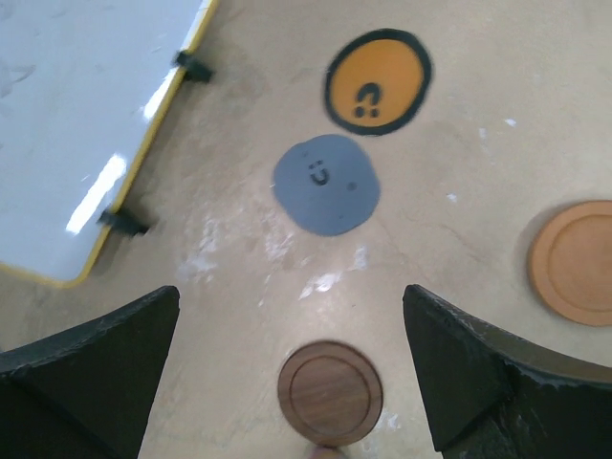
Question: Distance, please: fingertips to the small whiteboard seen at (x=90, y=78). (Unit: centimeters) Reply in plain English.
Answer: That's about 26.3 centimeters.

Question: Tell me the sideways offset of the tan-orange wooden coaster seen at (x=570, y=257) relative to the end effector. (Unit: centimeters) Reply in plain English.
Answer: It comes to 19.8 centimeters to the right.

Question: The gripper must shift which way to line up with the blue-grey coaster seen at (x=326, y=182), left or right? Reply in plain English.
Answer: It's right for the blue-grey coaster seen at (x=326, y=182).

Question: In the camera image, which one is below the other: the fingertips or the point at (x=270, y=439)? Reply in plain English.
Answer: In the camera image, the point at (x=270, y=439) is below the fingertips.

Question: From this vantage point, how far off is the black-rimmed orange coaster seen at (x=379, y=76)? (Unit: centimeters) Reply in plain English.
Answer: It's 30.3 centimeters away.

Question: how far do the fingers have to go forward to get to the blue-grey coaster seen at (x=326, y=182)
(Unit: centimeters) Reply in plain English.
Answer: 16.0 centimeters forward.

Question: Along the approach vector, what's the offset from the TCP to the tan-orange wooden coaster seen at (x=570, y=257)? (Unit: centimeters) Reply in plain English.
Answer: 8.4 centimeters or so.

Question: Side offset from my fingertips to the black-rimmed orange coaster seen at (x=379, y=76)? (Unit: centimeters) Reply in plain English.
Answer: Probably 6.5 centimeters to the right.

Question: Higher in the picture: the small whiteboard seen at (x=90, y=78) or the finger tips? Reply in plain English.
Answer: The small whiteboard seen at (x=90, y=78) is higher in the picture.

